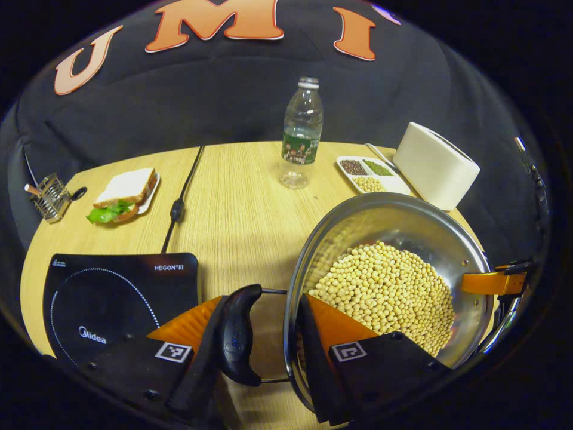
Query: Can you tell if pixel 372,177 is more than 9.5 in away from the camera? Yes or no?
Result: Yes.
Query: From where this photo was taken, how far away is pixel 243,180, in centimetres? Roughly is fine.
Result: Looks like 33 cm.
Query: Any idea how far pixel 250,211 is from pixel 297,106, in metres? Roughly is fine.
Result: Roughly 0.19 m.
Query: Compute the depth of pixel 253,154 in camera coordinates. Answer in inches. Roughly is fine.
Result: The depth is 16 in.
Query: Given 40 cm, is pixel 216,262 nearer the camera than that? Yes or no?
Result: Yes.
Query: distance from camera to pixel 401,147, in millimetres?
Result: Around 393 mm.
